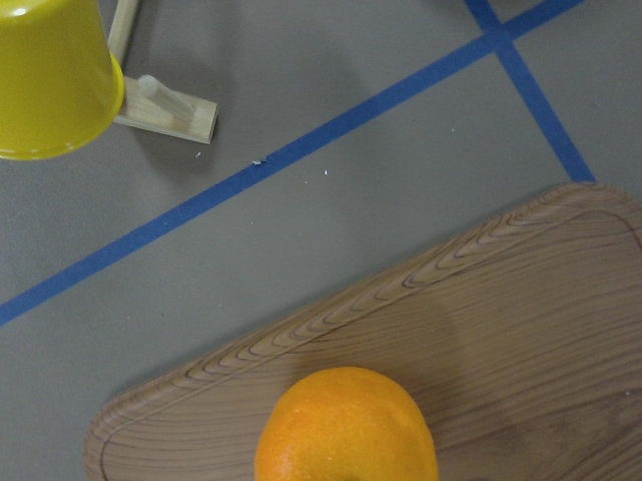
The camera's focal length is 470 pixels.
Operator: How far away does point 510,464 sit from the point where this was shot in cm? Spell it out.
Robot: twenty-one centimetres
Operator: how far away is point 69,157 from the camera in this shot
Report lengths in cm. Spell it out.
Robot: twenty-five centimetres
Operator: Depth-wise, how much farther is point 329,256 than point 311,441 in cm? Spell it out.
Robot: seven centimetres
Operator: how far apart point 311,441 and point 69,157
Report lengths in cm. Spell it out.
Robot: nineteen centimetres
Operator: Point 231,254 — depth in cm? Spell it out.
Robot: twenty-four centimetres
Operator: How far is point 314,227 from me, looking through this camera in cm? Spell it out.
Robot: twenty-four centimetres
Operator: How far from the camera would you say point 428,139 is in cm? Spell it out.
Robot: twenty-four centimetres
